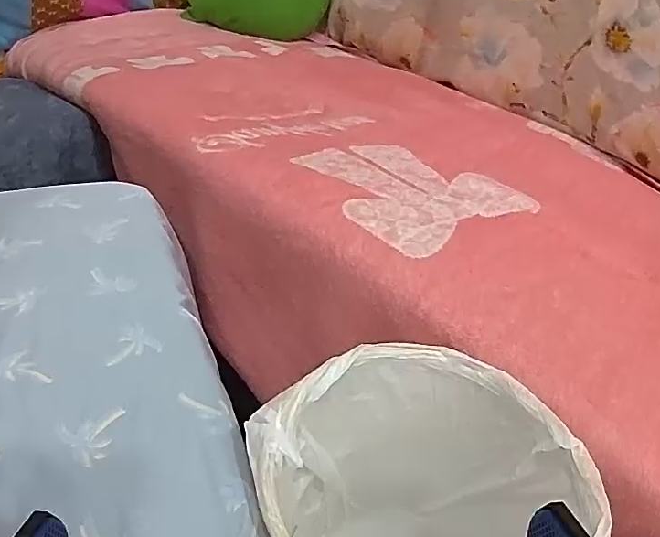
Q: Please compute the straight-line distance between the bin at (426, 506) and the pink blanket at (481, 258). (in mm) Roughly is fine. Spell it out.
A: two hundred forty-six millimetres
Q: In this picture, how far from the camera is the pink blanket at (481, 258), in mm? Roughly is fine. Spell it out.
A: five hundred forty-five millimetres
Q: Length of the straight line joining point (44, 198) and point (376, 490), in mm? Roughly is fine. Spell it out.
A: four hundred seventy-eight millimetres
